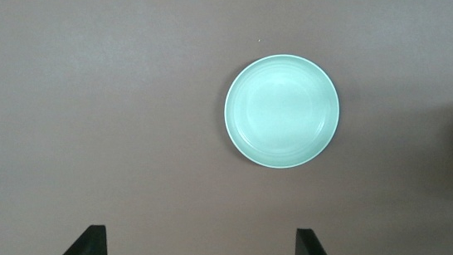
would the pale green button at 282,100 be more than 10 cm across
yes
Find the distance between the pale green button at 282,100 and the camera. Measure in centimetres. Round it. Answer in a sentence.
The z-distance from the camera to the pale green button at 282,100 is 53 cm.
